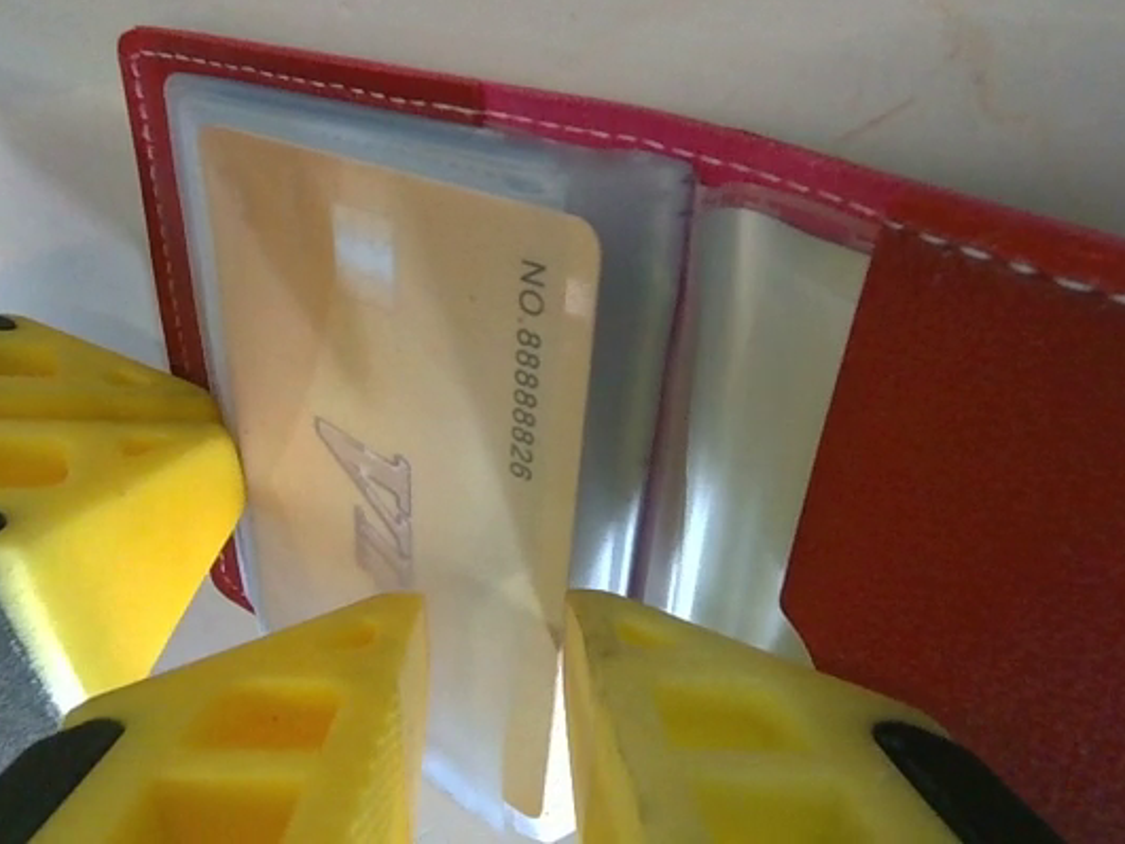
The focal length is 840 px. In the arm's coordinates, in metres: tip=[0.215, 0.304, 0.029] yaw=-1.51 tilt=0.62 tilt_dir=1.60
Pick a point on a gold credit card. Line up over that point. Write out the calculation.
Gold credit card: pixel (405, 442)
Spot straight below the gripper: (509, 620)
Error right in the picture ≈ -0.015 m
Error up in the picture ≈ 0.019 m
Picture right, in the arm's axes = (cos(yaw), sin(yaw)) = (cos(-1.51), sin(-1.51)) = (0.061, -0.998)
Picture up, in the arm's axes = (-sin(yaw), cos(yaw)) = (0.998, 0.061)
Move = error right * picture right + error up * picture up = -0.015 * (0.061, -0.998) + 0.019 * (0.998, 0.061) = (0.018, 0.016) m
Goal = tip + move = (0.215, 0.304) + (0.018, 0.016) = (0.233, 0.320) m
Distance to move = sqrt(0.018^2 + 0.016^2) = 0.024 m
Lined up already (within 0.02 m)? 0.024 >= 0.02, so no
